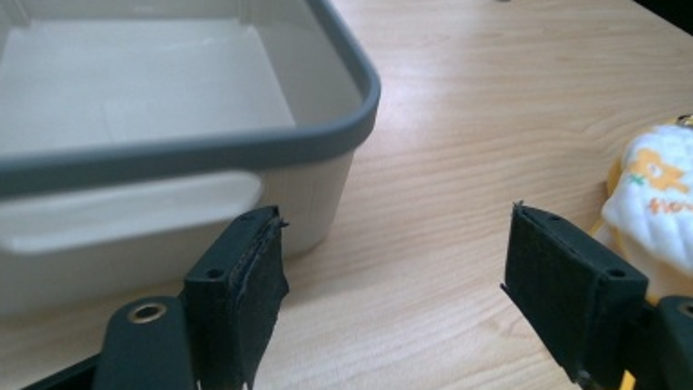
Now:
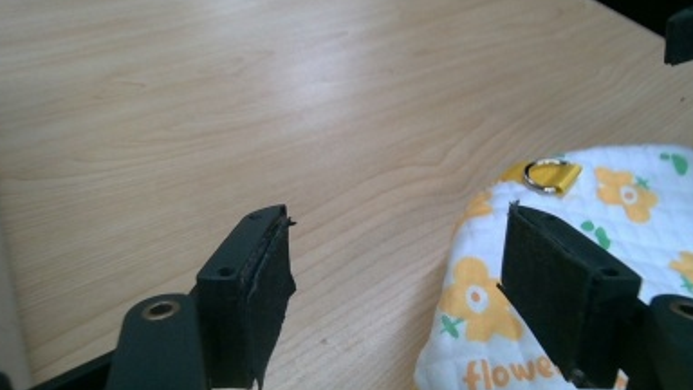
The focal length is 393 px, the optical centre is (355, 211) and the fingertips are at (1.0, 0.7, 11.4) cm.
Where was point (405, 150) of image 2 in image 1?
[552, 119]
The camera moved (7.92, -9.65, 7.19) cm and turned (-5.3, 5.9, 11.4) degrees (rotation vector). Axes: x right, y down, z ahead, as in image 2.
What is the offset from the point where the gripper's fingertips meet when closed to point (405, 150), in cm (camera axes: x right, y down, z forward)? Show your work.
In image 1: (552, 119)
Lens distortion: small
Corrected for the turn = (552, 119) rotated by (5.3, -5.9, -11.4) degrees = (484, 52)
Disparity in y = 52 - 150 = -98 px
Pixels from centre = 52 - 211 = -159 px
Depth = (focal length * move down - pixels from centre * move ahead) / disparity = (393 * (-9.65) - (-159) * 7.19) / (-98) = (-3792.45 - (-1143.21)) / (-98) = -2649.24 / (-98) = 27.0 cm
Right of the camera = (x - centre x) * depth / focal length = (405 - 355) * 27.0 / 393 = 3.4 cm
Down from the camera = (y - centre y) * depth / focal length = (150 - 211) * 27.0 / 393 = -4.2 cm
From the fingertips = (right, down, depth) - fingertips = (3.4, -4.2, 27.0) - (1.0, 0.7, 11.4) = (2.4, -4.9, 15.6) cm
Would closing now pinch that exact spot? no
